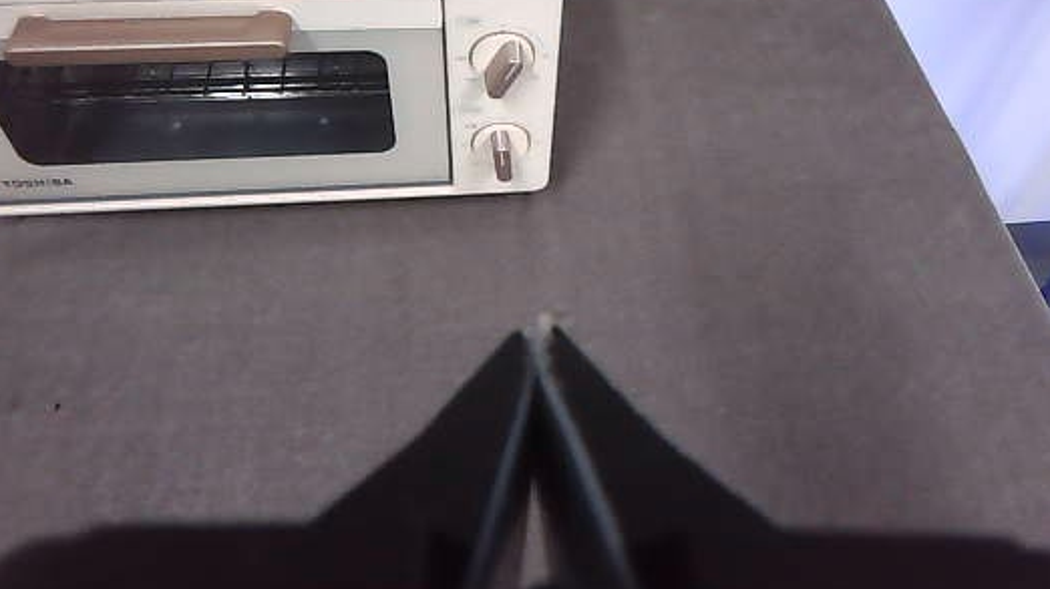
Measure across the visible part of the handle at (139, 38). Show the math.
Real span ≈ 13.3 cm
Edge pixels: (8, 42), (290, 34)
Apparent span = sqrt((290 - 8)^2 + (42 - 34)^2) = 282 px
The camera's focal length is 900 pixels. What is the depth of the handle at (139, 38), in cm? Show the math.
Depth = focal length * real span / apparent span = 900 * 13.3 / 282 = 42.4 cm
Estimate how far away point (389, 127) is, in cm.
55.4
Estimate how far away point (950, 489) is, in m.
0.529
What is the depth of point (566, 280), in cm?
59.9
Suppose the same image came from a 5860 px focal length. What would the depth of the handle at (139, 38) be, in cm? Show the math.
Depth = focal length * real span / apparent span = 5860 * 13.3 / 282 = 276.4 cm
